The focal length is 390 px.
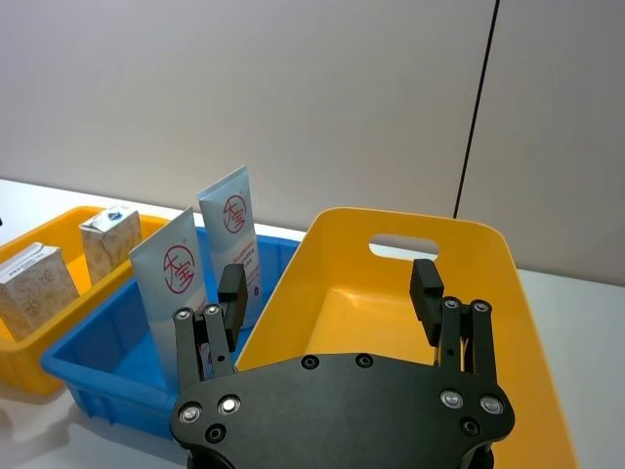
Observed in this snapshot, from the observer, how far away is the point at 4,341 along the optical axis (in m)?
0.323

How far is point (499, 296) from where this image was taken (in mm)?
326

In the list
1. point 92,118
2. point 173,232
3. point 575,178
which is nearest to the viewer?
point 173,232

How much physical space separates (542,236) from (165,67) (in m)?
0.561

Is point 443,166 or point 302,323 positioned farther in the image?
point 443,166

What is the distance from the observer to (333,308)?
45.7 centimetres

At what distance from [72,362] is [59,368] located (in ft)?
0.091

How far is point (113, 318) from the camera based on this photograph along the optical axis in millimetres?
369

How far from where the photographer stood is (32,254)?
358 millimetres

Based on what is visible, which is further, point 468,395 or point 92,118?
point 92,118

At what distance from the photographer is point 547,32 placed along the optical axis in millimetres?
379

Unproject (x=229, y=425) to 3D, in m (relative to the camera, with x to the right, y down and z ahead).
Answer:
(-0.023, 0.053, 0.105)

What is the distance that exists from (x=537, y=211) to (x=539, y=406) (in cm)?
32.5

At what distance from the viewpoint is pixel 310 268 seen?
40.2cm

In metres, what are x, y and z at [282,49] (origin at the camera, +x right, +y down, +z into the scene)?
(-0.039, -0.226, 0.472)

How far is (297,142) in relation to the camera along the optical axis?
0.535 metres

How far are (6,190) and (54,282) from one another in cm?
50.6

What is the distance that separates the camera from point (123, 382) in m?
0.289

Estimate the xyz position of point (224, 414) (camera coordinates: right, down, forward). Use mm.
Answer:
(-25, 51, 107)

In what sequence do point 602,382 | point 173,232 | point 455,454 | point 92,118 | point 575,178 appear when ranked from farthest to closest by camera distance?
point 92,118 → point 575,178 → point 602,382 → point 173,232 → point 455,454

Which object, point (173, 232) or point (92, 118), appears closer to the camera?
point (173, 232)

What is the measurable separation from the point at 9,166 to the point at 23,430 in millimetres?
628

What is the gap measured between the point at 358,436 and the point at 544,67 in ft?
1.428
